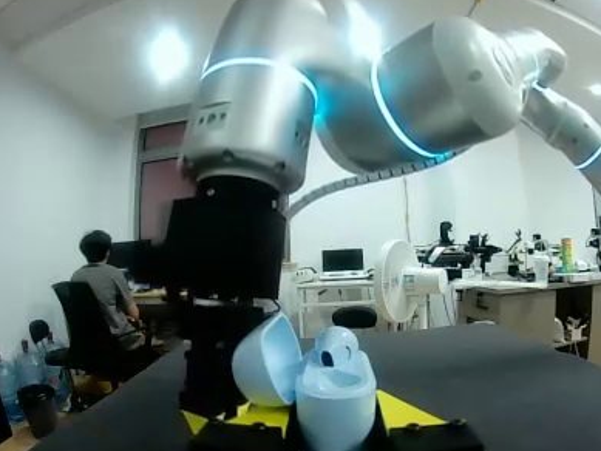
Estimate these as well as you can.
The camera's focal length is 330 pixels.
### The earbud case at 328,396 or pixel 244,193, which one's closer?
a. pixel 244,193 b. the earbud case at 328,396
b. the earbud case at 328,396

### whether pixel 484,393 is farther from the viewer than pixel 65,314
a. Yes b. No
b. No

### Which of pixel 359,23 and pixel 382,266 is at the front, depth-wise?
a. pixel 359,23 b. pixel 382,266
b. pixel 382,266

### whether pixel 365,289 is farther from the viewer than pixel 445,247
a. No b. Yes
b. Yes

